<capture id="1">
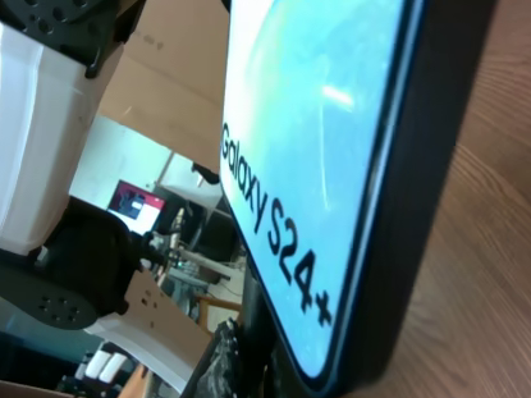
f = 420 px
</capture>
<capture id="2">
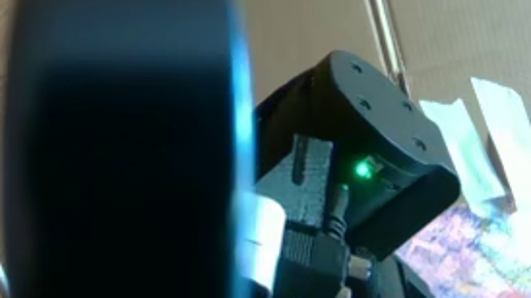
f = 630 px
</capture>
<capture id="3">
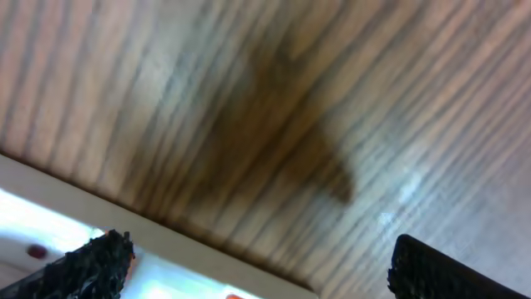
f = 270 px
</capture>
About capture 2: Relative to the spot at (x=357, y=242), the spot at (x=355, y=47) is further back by 59.9 cm.
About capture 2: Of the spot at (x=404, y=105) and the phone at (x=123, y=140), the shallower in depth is the phone at (x=123, y=140).
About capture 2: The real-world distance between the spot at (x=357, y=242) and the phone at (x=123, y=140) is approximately 23.0 cm.
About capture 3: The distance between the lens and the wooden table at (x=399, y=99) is 10.6 cm.
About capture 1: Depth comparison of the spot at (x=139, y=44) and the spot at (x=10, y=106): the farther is the spot at (x=139, y=44).
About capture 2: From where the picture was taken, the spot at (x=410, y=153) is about 23.9 cm away.
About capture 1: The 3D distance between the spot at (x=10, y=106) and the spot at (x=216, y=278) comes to 316.0 cm.
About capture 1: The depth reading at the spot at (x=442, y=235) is 50.7 cm.
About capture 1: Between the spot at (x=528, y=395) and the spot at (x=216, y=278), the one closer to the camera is the spot at (x=528, y=395).
